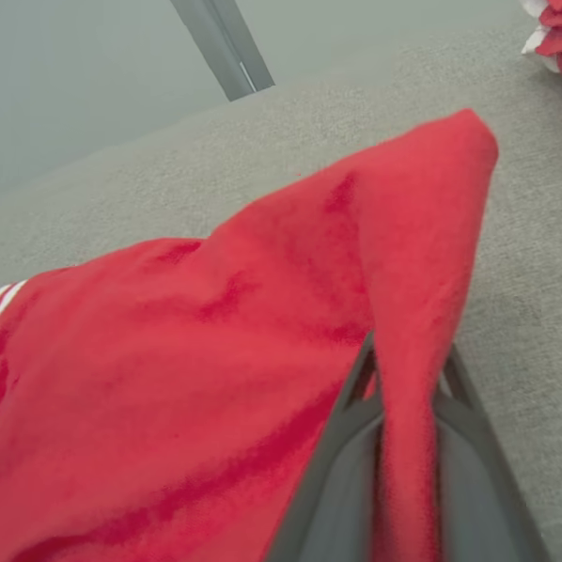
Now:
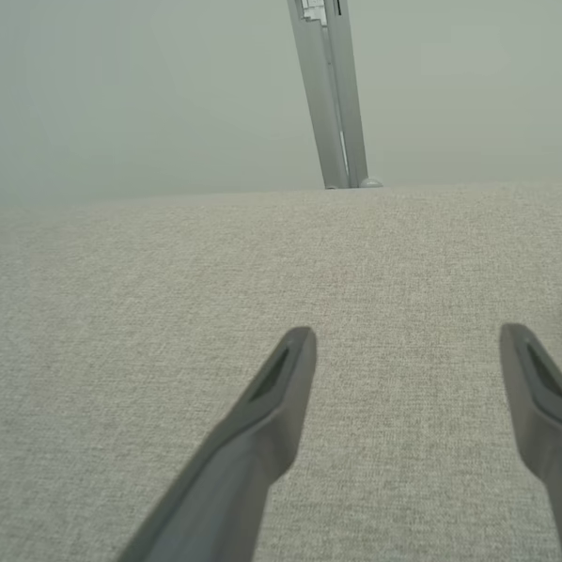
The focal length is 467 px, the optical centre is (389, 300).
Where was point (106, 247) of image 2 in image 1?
[3, 224]
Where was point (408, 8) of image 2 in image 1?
out of view
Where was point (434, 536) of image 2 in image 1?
hidden
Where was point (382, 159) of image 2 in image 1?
[286, 70]
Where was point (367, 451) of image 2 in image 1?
hidden
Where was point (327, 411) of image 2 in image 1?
hidden
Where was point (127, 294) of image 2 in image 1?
[22, 256]
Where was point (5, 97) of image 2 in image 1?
out of view
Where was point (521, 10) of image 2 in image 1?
out of view
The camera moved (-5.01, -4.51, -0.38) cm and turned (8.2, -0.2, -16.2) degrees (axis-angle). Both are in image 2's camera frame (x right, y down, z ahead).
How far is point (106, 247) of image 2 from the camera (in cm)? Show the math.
Same point in image 1: (3, 224)
Lens distortion: too large to triangulate
Estimated depth: about 35.7 cm
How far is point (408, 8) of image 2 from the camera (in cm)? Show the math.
Same point in image 1: out of view, so can't triangulate
Estimated depth: about 58.9 cm
